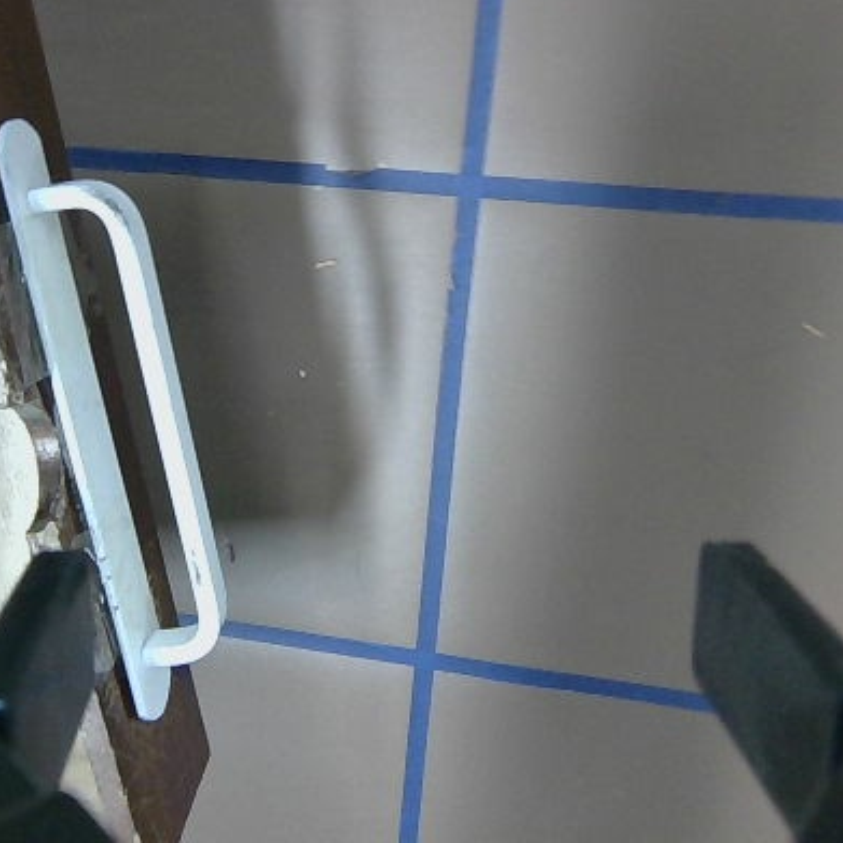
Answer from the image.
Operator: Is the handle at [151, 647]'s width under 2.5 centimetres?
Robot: no
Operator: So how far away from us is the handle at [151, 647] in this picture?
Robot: 33.4 centimetres
